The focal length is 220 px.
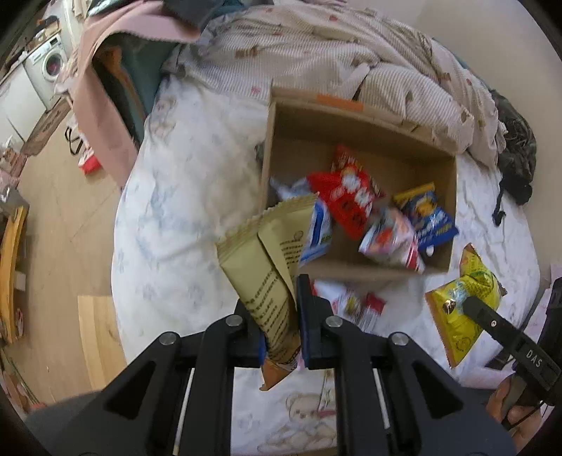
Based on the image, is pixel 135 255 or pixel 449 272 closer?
pixel 135 255

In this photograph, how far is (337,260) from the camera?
307 mm

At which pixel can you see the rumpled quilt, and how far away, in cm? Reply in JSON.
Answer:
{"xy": [316, 53], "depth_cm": 40.3}

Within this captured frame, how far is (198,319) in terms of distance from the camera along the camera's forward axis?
251 mm

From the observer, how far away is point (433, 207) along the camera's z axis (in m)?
0.28

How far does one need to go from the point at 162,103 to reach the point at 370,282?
1.838 ft

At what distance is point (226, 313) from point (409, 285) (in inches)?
11.69

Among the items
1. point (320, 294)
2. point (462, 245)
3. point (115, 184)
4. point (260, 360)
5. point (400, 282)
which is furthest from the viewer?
point (115, 184)

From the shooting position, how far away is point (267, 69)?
44.5 centimetres

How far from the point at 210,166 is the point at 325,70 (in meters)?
0.35

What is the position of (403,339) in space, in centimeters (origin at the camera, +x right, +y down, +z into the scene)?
(4.3, 4.1, 6.1)

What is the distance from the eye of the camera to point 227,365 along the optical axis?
56 mm

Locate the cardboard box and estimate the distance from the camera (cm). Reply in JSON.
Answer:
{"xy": [351, 137], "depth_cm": 27.5}

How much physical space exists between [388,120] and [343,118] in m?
0.24

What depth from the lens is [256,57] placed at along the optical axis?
17.34 inches

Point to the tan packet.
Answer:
(267, 267)

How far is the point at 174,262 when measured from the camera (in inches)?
10.80

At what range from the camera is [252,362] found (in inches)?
2.51

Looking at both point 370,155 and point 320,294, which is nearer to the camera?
point 320,294

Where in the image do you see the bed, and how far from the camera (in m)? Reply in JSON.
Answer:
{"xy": [183, 210], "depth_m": 0.306}

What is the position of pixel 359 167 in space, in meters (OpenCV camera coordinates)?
(0.104, -0.077, 0.271)
